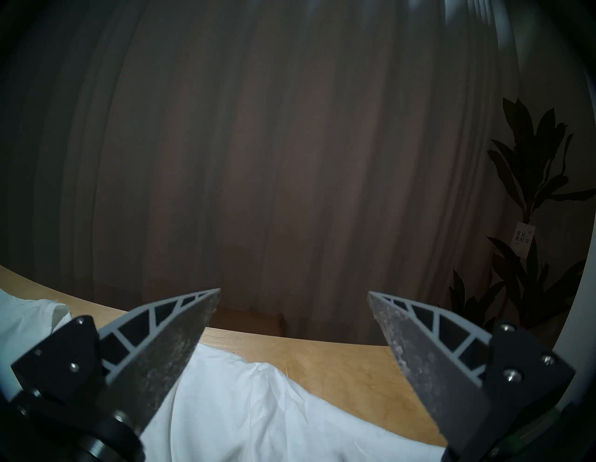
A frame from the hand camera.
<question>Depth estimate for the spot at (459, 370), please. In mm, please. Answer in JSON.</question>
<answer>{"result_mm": 52}</answer>
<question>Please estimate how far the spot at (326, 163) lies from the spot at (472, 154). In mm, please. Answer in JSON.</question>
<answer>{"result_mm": 693}</answer>
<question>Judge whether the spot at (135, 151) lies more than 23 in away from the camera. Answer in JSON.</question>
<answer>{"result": true}</answer>
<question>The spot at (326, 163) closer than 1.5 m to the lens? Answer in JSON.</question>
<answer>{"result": true}</answer>
